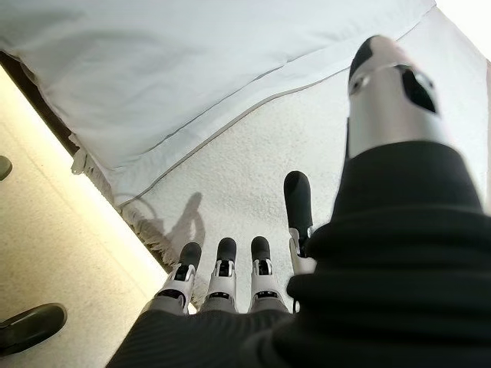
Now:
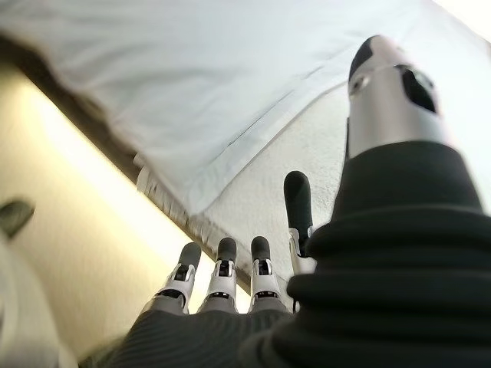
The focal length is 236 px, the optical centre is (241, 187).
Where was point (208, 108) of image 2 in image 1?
[144, 94]
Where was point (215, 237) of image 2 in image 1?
[146, 230]
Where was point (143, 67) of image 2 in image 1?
[80, 38]
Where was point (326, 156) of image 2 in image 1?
[265, 163]
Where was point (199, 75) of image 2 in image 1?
[140, 56]
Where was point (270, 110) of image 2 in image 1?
[211, 106]
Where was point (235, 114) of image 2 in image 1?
[173, 105]
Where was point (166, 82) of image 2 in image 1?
[103, 58]
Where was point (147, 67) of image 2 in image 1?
[85, 38]
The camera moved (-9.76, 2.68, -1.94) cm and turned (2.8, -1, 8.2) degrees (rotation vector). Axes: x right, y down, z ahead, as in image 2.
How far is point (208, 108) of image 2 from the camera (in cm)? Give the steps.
Match in image 1: (144, 94)
Lens distortion: small
With the camera's turn undone = (144, 94) rotated by (-2.8, 1, -8.2) degrees = (139, 122)
Shift in x = 139 − 208 = -69 px
Pixels from centre = 139 − 241 = -102 px
Depth = (focal length × move right − pixels from centre × move ahead) ÷ shift = (236 × (-9.76) − (-102) × (-1.94)) ÷ (-69) = (-2303.36 − 197.88) ÷ (-69) = -2501.24 ÷ (-69) = 36.2 cm
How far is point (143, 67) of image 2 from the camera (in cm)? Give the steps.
Match in image 1: (80, 38)
Lens distortion: small
With the camera's turn undone = (80, 38) rotated by (-2.8, 1, -8.2) degrees = (72, 78)
Shift in x = 72 − 143 = -71 px
Pixels from centre = 72 − 241 = -169 px
Depth = (focal length × move right − pixels from centre × move ahead) ÷ shift = (236 × (-9.76) − (-169) × (-1.94)) ÷ (-71) = (-2303.36 − 327.86) ÷ (-71) = -2631.22 ÷ (-71) = 37.1 cm
